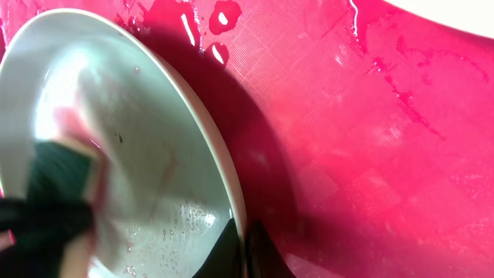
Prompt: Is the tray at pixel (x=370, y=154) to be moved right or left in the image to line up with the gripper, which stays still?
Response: left

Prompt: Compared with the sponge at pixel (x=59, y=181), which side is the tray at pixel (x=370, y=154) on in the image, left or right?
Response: right

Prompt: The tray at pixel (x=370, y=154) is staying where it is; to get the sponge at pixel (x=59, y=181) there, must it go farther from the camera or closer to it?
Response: closer

